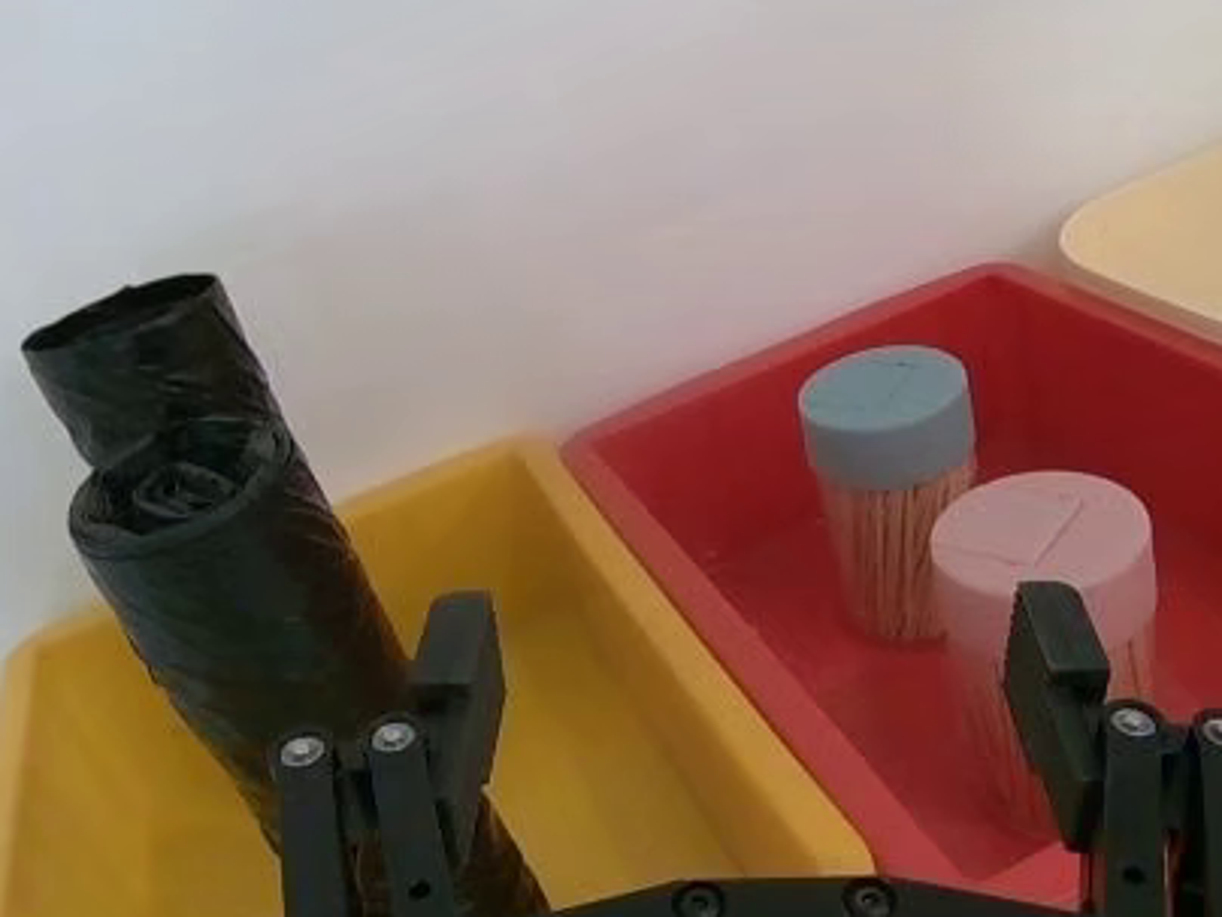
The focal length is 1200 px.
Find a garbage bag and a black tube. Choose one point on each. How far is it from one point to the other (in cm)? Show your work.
Garbage bag: pixel (237, 606), depth ≈ 20.7 cm
Black tube: pixel (131, 364), depth ≈ 28.0 cm
Difference in the image plane ≈ 7.6 cm
Depth difference = 28.0 − 20.7 = 7.3 cm
Total distance = √(difference in the image plane² + depth difference²) = √(7.6² + 7.3²) = 10.5 cm
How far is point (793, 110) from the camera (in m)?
0.409
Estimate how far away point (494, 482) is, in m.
0.418
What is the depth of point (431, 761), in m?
0.150
